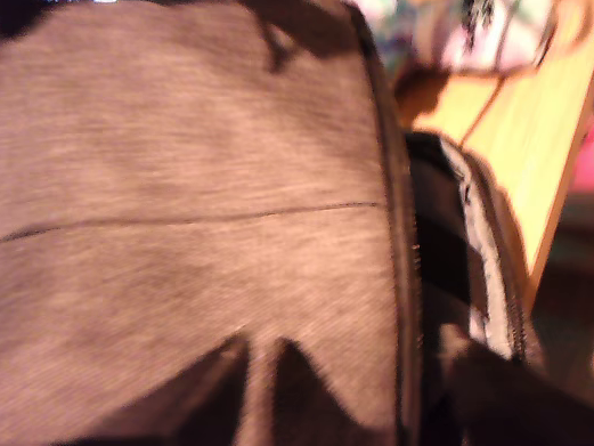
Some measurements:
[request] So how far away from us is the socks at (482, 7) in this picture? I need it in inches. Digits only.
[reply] 14
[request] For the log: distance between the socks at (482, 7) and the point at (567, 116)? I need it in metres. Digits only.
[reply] 0.10
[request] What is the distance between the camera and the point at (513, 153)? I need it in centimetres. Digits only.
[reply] 33
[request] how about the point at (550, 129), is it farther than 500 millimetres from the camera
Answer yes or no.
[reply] no
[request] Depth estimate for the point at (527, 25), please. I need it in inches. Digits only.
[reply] 13
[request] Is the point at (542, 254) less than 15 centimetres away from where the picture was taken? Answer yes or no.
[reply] no
